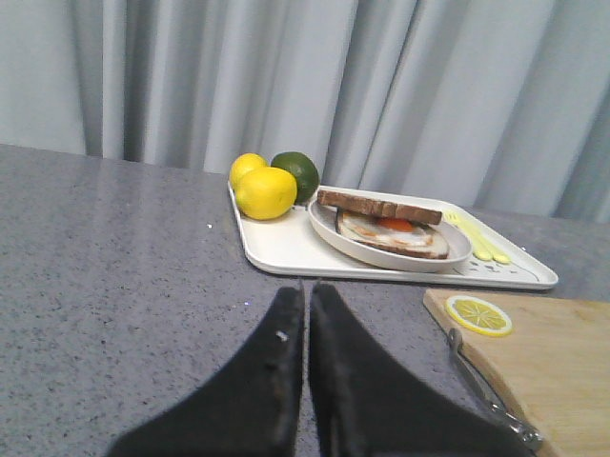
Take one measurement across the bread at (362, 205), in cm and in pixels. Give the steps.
Real span ≈ 15.1 cm
Opposite edges: (318, 197), (440, 220)
Span in pixels = √((440 − 318)² + (220 − 197)²) = 124 px
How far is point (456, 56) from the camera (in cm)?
78.1
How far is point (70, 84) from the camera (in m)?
0.63
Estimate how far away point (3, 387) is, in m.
0.26
